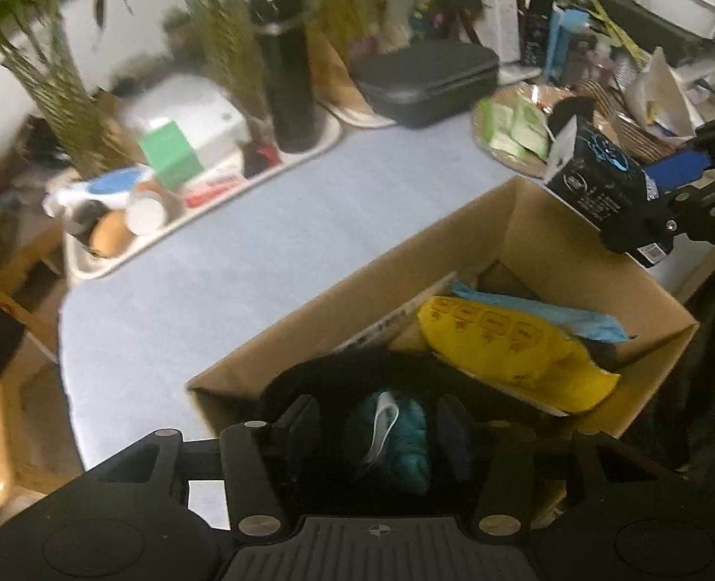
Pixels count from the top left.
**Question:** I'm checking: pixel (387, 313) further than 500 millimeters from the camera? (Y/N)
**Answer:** N

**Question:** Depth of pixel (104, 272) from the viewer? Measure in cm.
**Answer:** Close to 45.6 centimeters.

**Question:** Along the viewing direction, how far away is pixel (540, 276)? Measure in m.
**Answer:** It's 0.298 meters away.

